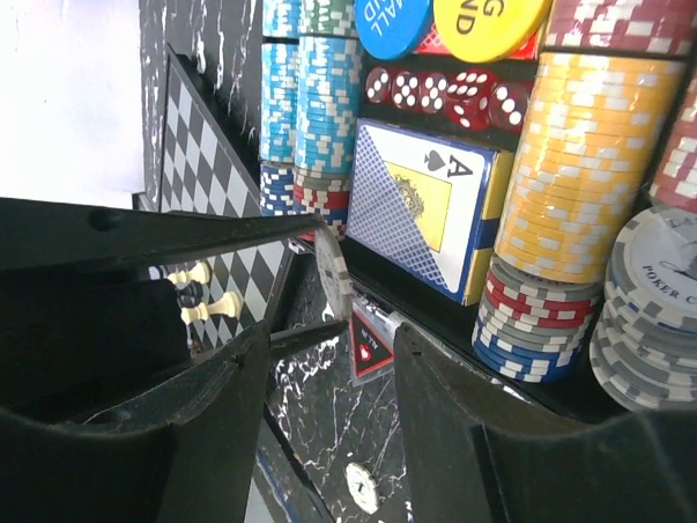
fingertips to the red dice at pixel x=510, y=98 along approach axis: 76 millimetres
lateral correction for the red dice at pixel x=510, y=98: Right
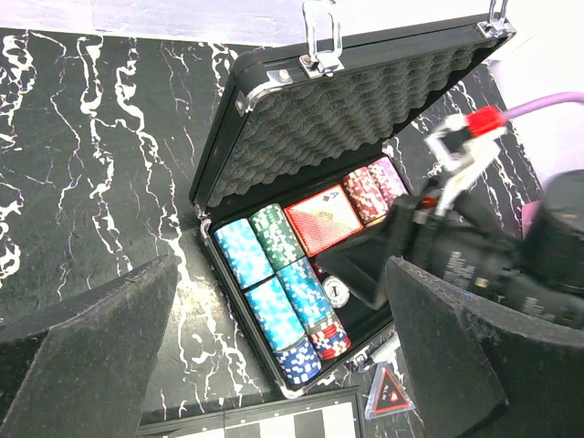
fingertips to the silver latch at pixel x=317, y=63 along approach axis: 125 millimetres
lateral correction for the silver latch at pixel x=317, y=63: Right
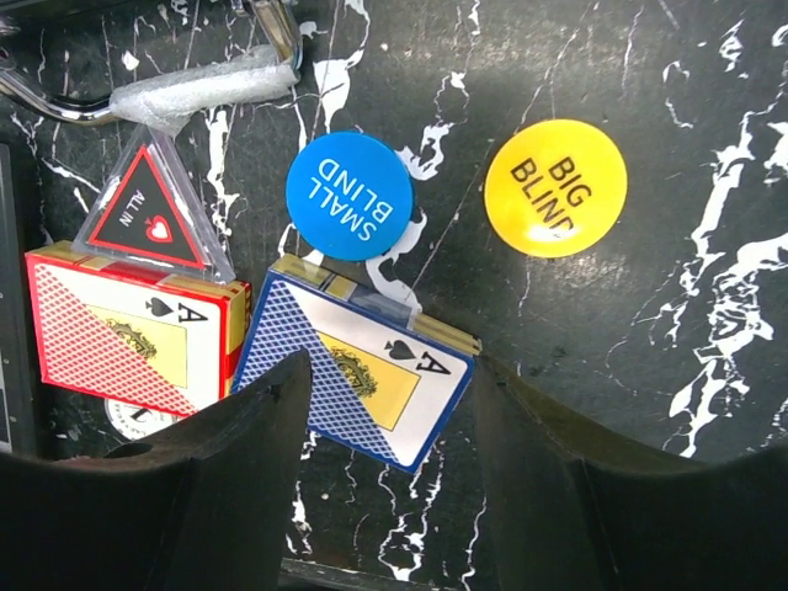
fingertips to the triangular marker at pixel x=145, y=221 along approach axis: 72 millimetres
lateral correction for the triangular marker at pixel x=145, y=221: Left
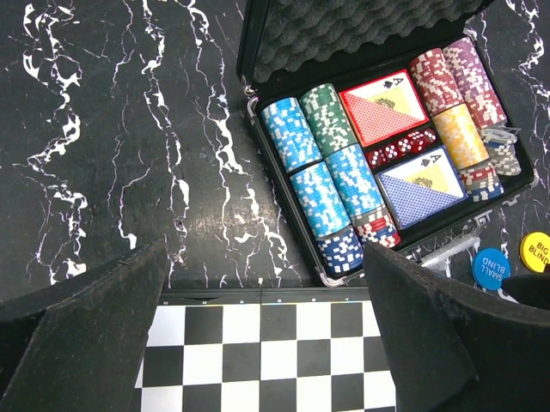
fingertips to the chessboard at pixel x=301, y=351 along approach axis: 22 millimetres
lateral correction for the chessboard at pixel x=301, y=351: Right
